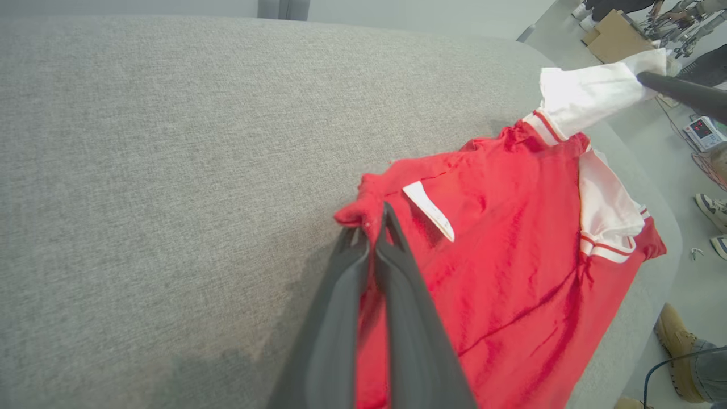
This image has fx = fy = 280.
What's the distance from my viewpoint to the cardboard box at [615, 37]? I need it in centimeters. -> 211.3 centimeters
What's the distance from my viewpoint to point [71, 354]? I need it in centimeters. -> 11.1 centimeters
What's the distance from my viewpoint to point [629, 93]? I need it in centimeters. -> 24.6 centimeters
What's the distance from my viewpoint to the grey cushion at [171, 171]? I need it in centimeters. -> 16.1 centimeters
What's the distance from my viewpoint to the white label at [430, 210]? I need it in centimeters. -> 19.7 centimeters
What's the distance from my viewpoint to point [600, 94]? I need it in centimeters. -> 24.8 centimeters
